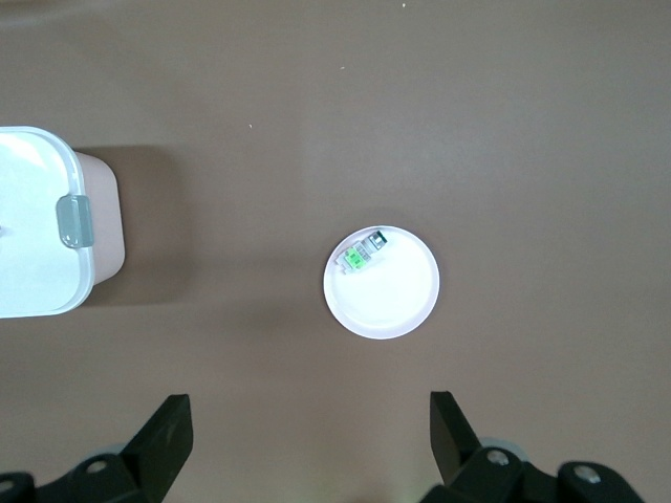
the white plate distance to camera (inches):
26.1
the white plate_width (inches):
7.3
the white plate @ x=394, y=298 → the box @ x=31, y=220 length (inches):
20.3
the switch camera distance (inches):
24.8
